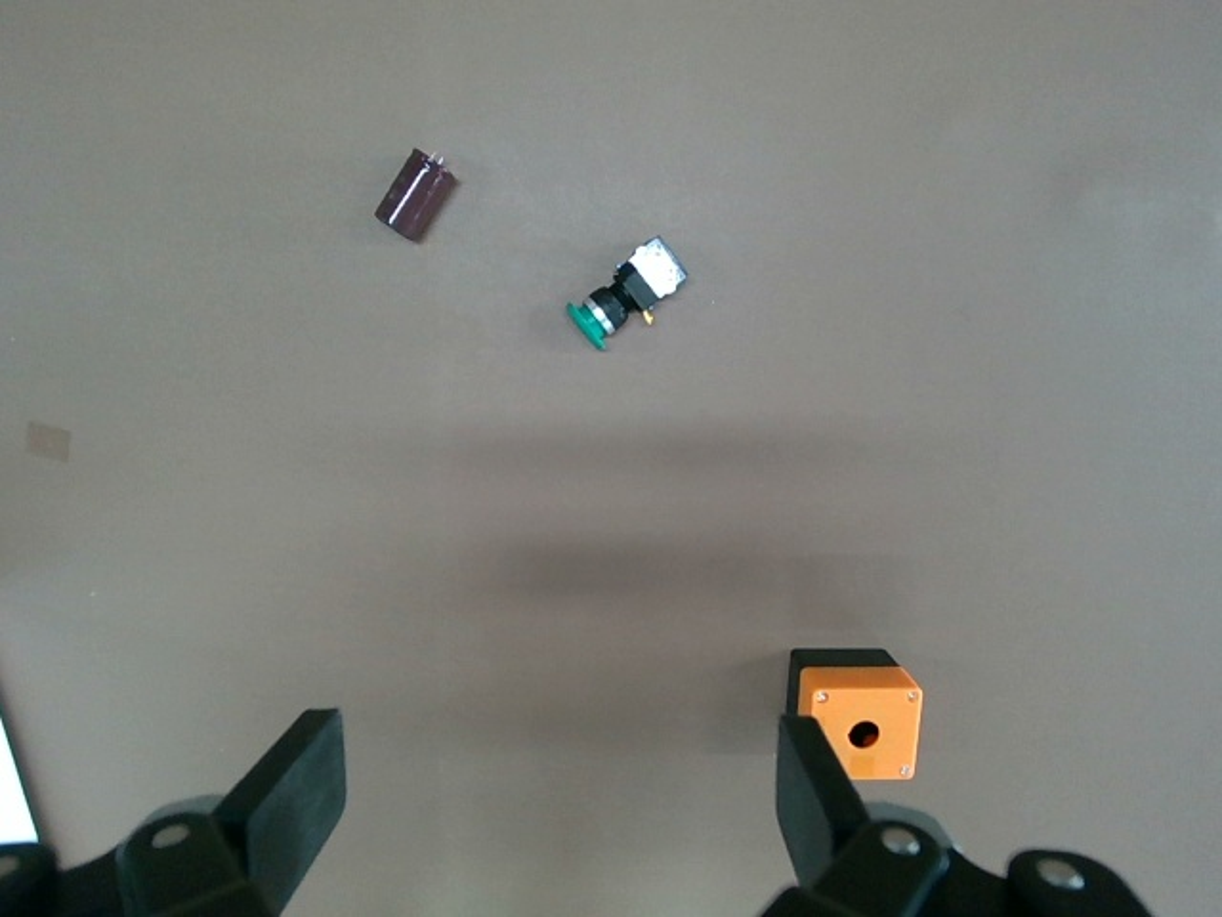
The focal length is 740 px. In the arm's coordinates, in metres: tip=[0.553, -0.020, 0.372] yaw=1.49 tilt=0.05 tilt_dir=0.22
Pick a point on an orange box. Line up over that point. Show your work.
Orange box: at (860, 717)
Spot straight below the gripper: (587, 457)
Error right in the picture ~ 0.188 m
Error up in the picture ~ -0.177 m
Picture right, in the arm's axes = (cos(yaw), sin(yaw)) = (cos(1.49), sin(1.49)) = (0.081, 0.997)
Picture up, in the arm's axes = (-sin(yaw), cos(yaw)) = (-0.997, 0.081)
Move = error right * picture right + error up * picture up = 0.188 * (0.081, 0.997) + (-0.177) * (-0.997, 0.081) = (0.192, 0.173) m
Target = tip + move = (0.553, -0.020) + (0.192, 0.173) = (0.745, 0.153) m
Length of the move = sqrt(0.192**2 + 0.173**2) = 0.258 m
Already lined up (within 0.02 m)? 0.258 >= 0.02, so no
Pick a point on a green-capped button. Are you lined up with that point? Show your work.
Green-capped button: at (623, 300)
Spot straight below the gripper: (587, 457)
Error right in the picture ~ 0.027 m
Error up in the picture ~ 0.110 m
Picture right, in the arm's axes = (cos(yaw), sin(yaw)) = (cos(1.49), sin(1.49)) = (0.081, 0.997)
Picture up, in the arm's axes = (-sin(yaw), cos(yaw)) = (-0.997, 0.081)
Move = error right * picture right + error up * picture up = 0.027 * (0.081, 0.997) + 0.110 * (-0.997, 0.081) = (-0.107, 0.036) m
Target = tip + move = (0.553, -0.020) + (-0.107, 0.036) = (0.446, 0.016) m
Length of the move = sqrt((-0.107)**2 + 0.036**2) = 0.113 m
Lined up (within 0.02 m)? 0.113 >= 0.02, so no
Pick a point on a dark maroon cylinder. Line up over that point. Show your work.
Dark maroon cylinder: at (417, 191)
Spot straight below the gripper: (587, 457)
Error right in the picture ~ -0.105 m
Error up in the picture ~ 0.179 m
Picture right, in the arm's axes = (cos(yaw), sin(yaw)) = (cos(1.49), sin(1.49)) = (0.081, 0.997)
Picture up, in the arm's axes = (-sin(yaw), cos(yaw)) = (-0.997, 0.081)
Move = error right * picture right + error up * picture up = -0.105 * (0.081, 0.997) + 0.179 * (-0.997, 0.081) = (-0.187, -0.090) m
Target = tip + move = (0.553, -0.020) + (-0.187, -0.090) = (0.366, -0.110) m
Length of the move = sqrt((-0.187)**2 + (-0.090)**2) = 0.208 m
Already lined up (within 0.02 m)? 0.208 >= 0.02, so no
